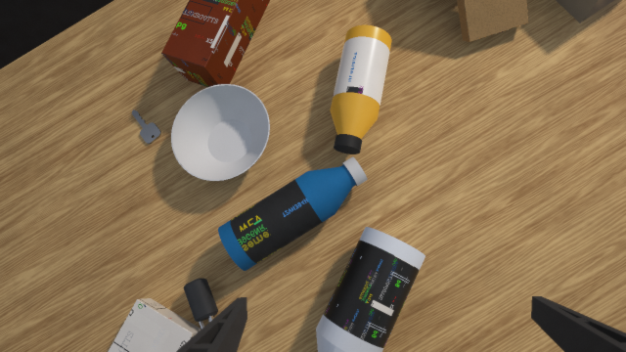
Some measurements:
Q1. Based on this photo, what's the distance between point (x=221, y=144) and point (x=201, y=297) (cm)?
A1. 18.3 centimeters

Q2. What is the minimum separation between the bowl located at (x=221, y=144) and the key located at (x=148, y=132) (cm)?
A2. 4.5 centimeters

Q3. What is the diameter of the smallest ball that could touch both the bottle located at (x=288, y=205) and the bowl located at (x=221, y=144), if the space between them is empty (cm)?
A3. 3.8 centimeters

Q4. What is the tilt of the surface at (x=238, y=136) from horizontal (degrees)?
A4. 0°

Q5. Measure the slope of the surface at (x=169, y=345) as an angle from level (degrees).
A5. 0°

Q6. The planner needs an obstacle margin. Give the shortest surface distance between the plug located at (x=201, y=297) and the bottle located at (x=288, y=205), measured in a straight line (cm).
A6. 4.8 centimeters

